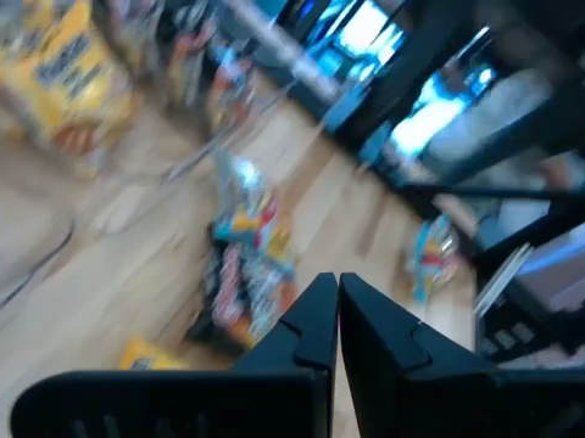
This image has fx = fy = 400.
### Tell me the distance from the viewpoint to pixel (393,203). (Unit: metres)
0.738 metres

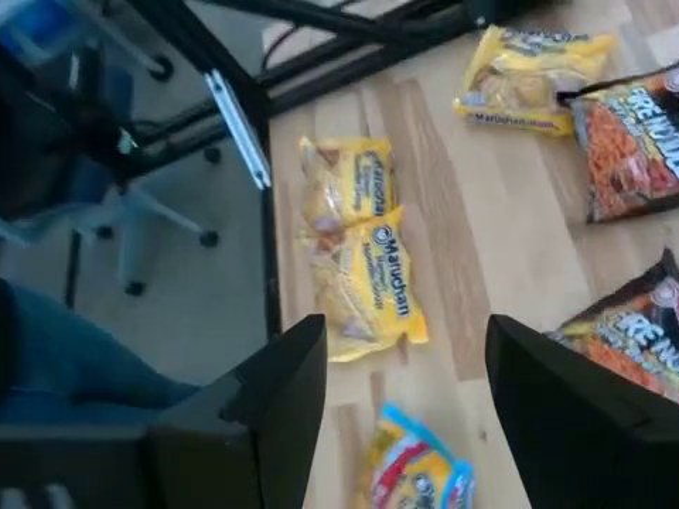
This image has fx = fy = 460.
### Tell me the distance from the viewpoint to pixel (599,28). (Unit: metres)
0.484 metres

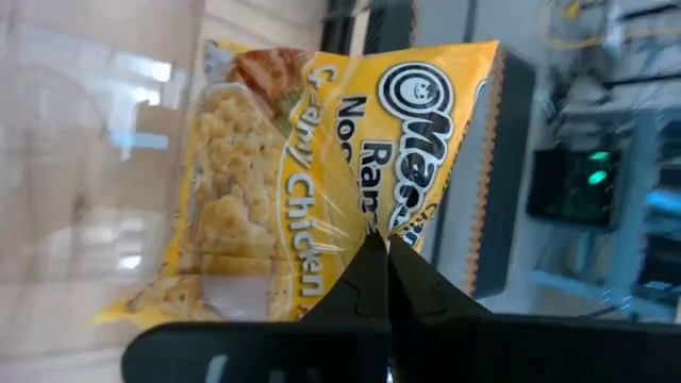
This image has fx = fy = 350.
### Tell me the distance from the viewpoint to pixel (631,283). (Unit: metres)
1.815 metres

